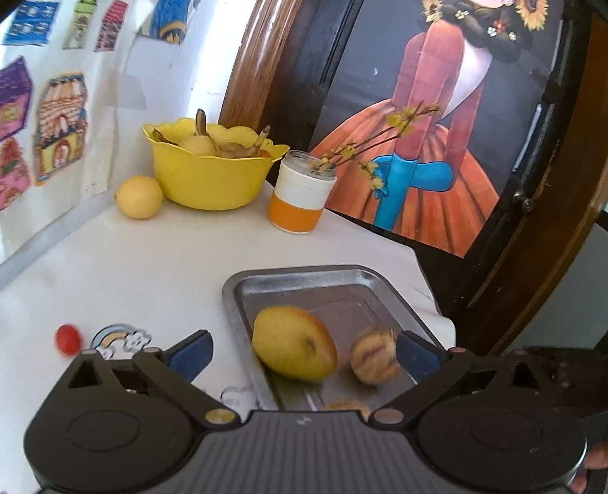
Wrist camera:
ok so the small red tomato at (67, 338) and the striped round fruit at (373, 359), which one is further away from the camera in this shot The striped round fruit.
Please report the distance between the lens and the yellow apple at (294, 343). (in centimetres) About 19.2 cm.
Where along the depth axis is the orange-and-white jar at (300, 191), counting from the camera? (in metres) About 0.382 m.
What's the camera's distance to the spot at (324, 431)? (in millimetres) About 52 mm.
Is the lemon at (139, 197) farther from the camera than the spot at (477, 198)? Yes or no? No.
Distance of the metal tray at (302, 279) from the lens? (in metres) About 0.313 m.
